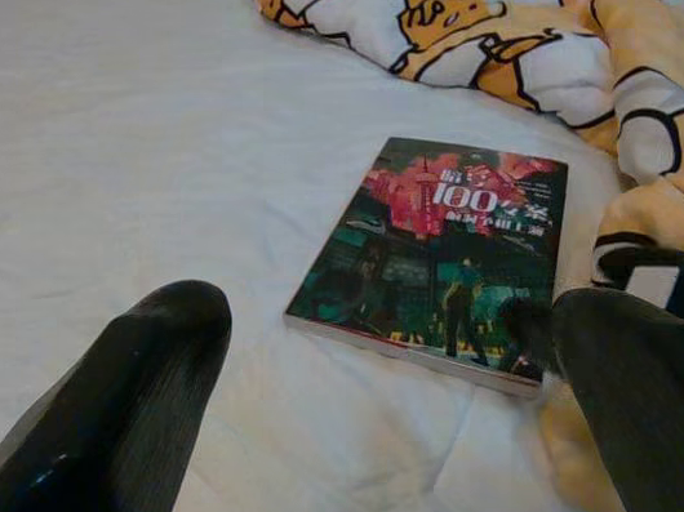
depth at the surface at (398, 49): 52.3 cm
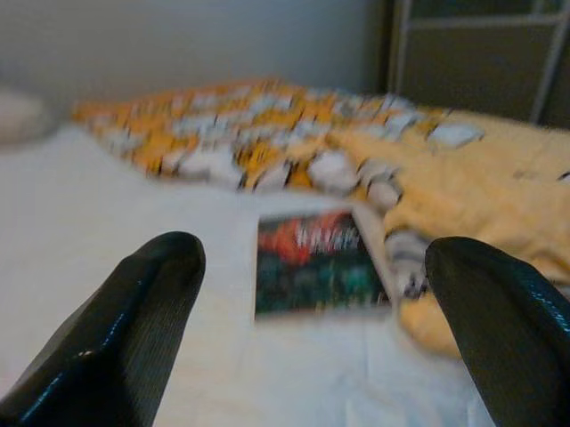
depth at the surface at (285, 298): 39.1 cm
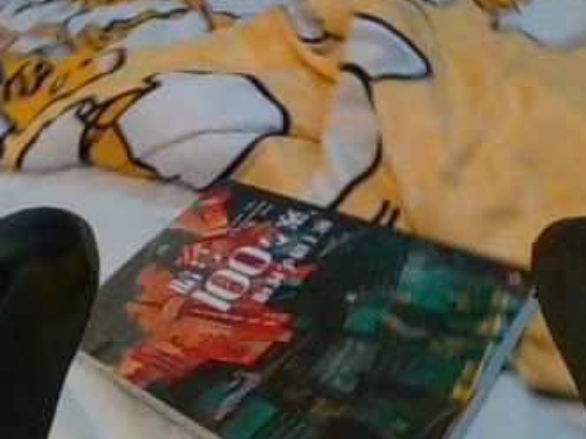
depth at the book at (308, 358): 32.3 cm
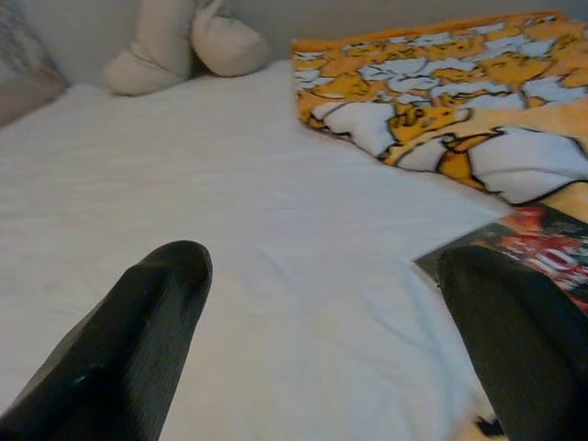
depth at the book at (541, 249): 31.0 cm
